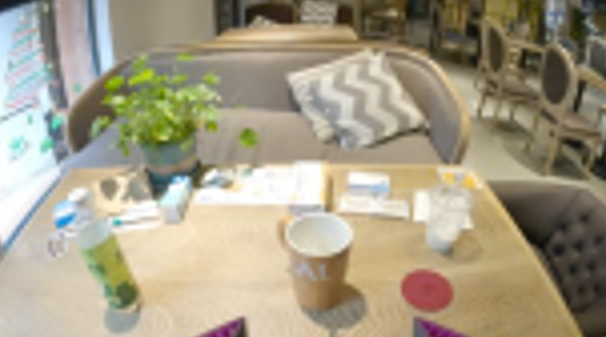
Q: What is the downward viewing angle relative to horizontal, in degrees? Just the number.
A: 31
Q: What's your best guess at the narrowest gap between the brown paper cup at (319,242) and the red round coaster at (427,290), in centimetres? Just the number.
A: 9.9
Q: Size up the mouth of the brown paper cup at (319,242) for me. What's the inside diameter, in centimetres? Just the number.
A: 8.0
